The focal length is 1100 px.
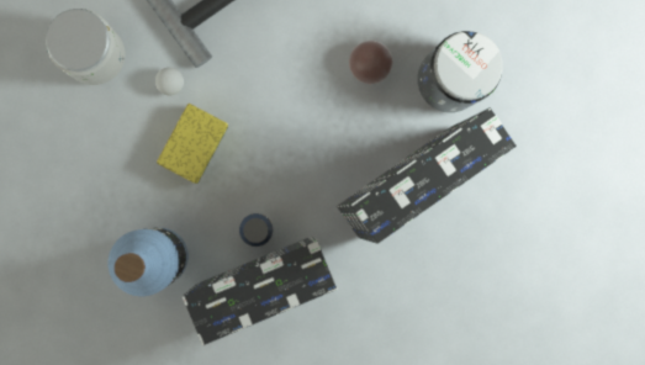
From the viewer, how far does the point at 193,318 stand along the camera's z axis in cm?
123.3

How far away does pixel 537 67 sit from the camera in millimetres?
1474

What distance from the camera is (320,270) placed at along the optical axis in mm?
1240

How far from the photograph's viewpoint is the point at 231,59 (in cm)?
145.7

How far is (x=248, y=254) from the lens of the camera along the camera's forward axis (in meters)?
1.450

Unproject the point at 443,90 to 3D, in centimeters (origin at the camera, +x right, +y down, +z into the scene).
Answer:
(14.6, -11.1, 133.3)

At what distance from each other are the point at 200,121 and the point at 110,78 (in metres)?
0.130

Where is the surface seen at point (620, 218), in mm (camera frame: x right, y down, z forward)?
(403, 49, 1473)

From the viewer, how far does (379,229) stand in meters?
1.185

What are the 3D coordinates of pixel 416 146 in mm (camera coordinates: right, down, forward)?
(125, -48, 1464)

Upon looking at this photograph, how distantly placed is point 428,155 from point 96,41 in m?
0.428

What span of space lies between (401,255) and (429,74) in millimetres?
256

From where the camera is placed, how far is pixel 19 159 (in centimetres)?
144.1

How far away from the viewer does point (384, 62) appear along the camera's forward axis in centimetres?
141.3

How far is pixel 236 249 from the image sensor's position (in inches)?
57.08

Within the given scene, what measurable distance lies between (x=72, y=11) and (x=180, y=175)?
0.243m
